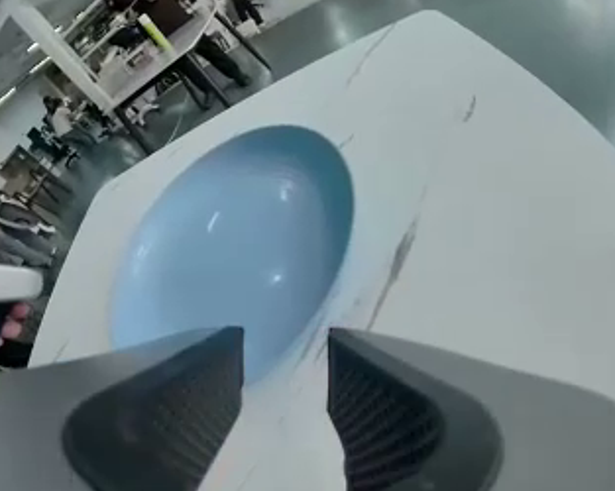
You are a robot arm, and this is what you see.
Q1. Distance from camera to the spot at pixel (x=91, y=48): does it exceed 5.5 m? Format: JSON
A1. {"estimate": false}

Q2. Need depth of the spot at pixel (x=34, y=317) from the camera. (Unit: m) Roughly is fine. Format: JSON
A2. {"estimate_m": 1.6}

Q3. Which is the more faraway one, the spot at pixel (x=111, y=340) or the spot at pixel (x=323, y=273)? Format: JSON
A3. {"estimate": "spot at pixel (x=111, y=340)"}

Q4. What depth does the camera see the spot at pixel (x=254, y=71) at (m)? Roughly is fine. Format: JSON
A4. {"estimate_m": 2.4}

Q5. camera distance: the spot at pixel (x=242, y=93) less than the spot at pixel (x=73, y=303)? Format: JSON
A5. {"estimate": false}

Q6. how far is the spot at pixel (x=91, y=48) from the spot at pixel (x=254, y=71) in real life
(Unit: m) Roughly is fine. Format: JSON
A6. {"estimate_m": 2.7}

